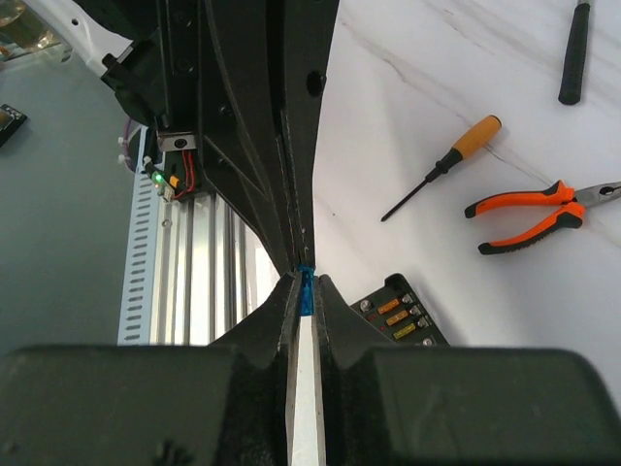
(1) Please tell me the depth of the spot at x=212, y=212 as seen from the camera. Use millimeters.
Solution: Maybe 469 millimeters.
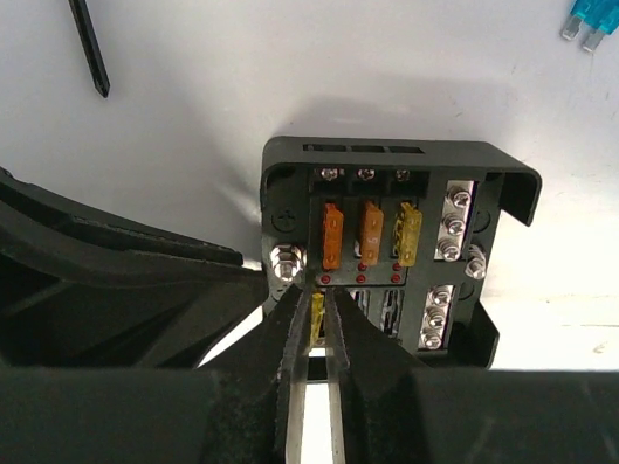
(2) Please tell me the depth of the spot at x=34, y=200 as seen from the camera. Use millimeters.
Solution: Maybe 126 millimeters.
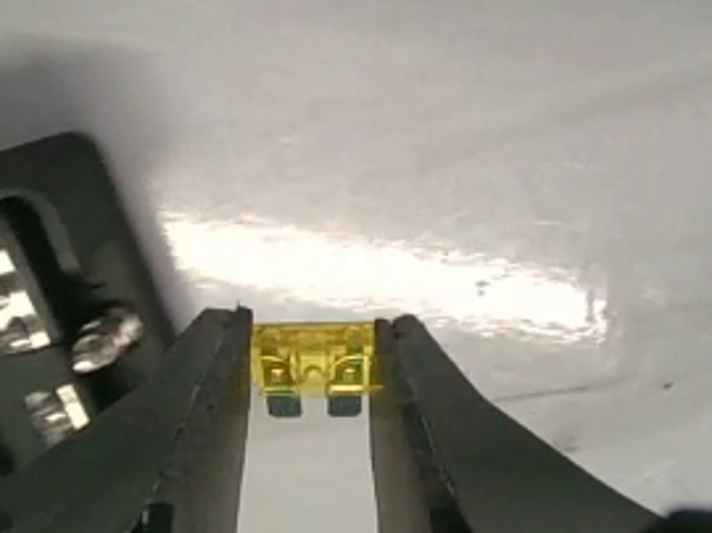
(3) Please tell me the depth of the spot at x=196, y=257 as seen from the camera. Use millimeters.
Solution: Maybe 225 millimeters.
